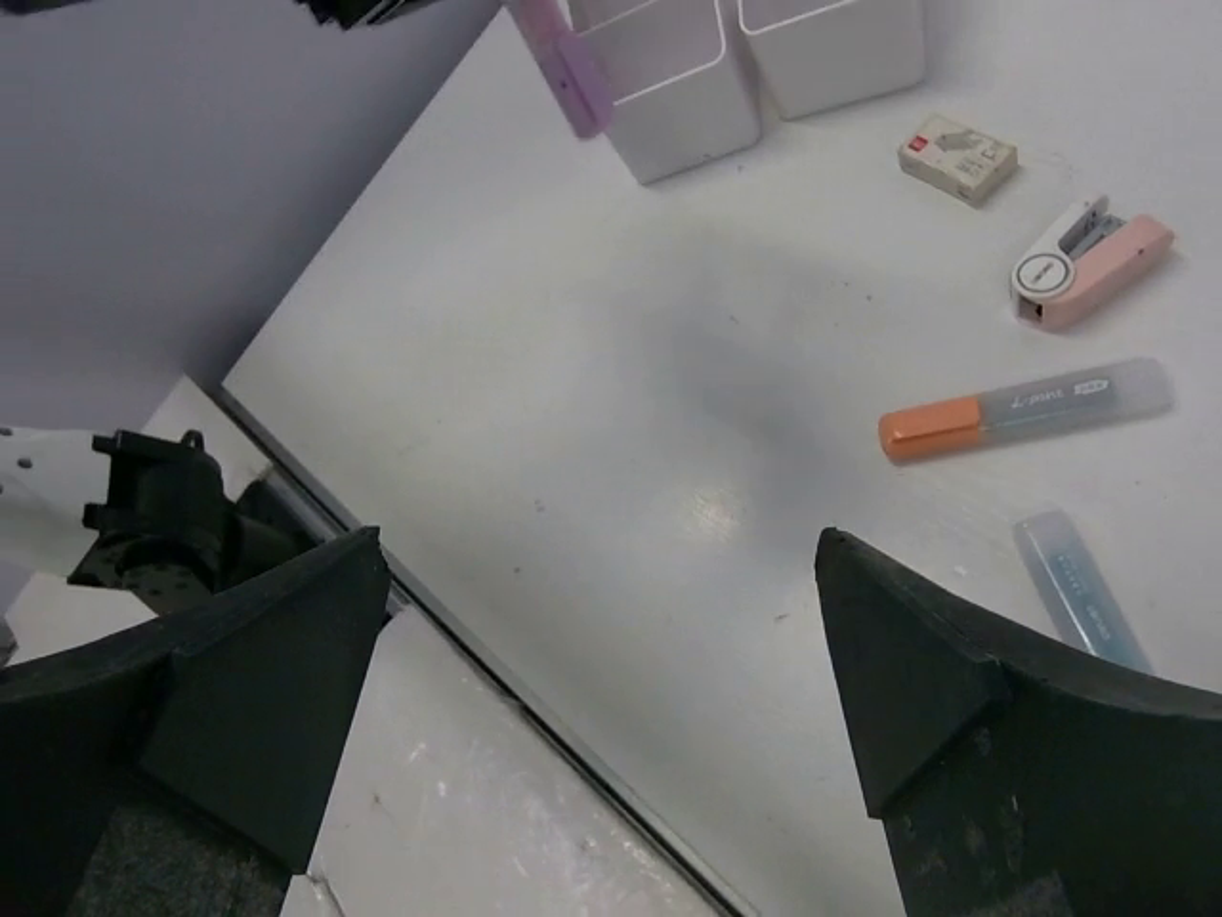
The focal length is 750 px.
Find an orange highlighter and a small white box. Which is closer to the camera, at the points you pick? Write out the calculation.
Orange highlighter: pixel (1022, 411), depth ~ 33.3 cm
Small white box: pixel (959, 159), depth ~ 39.4 cm
Comparison: 33.3 < 39.4
Closer to the camera: orange highlighter
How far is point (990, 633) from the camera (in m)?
0.092
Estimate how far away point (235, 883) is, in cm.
9.3
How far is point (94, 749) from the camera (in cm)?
6.9
